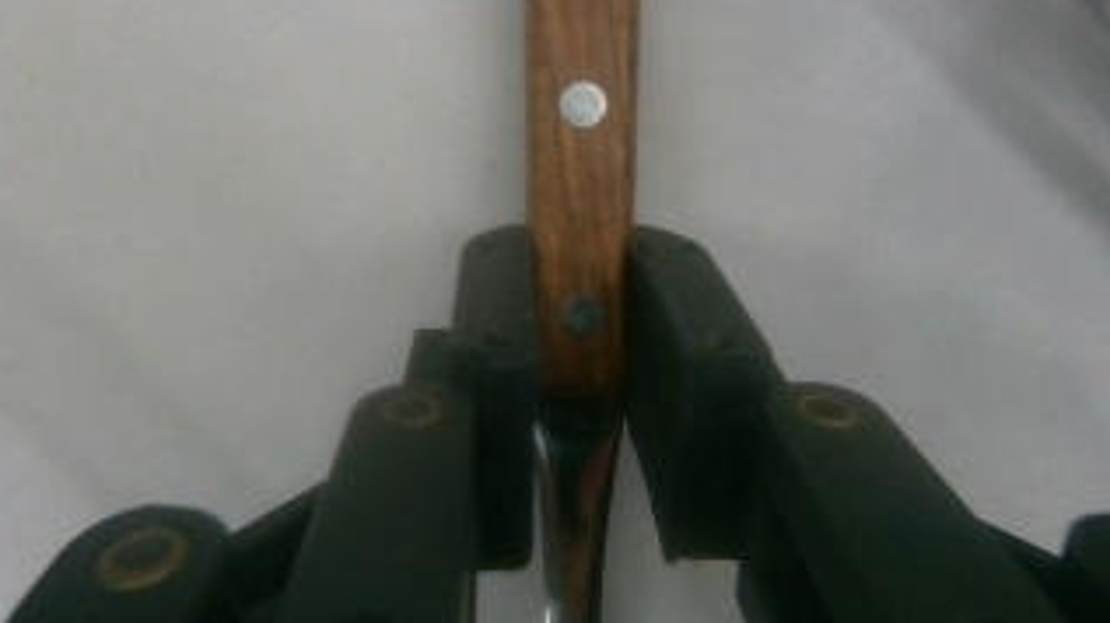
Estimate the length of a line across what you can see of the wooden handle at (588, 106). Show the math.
True size ≈ 1.2 cm
Edge pixels: (530, 106), (635, 106)
Size in the image = 635 - 530 = 105 px
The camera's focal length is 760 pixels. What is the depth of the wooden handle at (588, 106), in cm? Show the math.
Depth = focal length · true size / size in the image = 760 · 1.2 / 105 = 8.7 cm
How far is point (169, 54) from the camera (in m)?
0.118
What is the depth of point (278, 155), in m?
0.117
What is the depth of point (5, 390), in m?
0.119
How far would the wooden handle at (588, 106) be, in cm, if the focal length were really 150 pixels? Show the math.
Depth = focal length · true size / size in the image = 150 · 1.2 / 105 = 1.7 cm
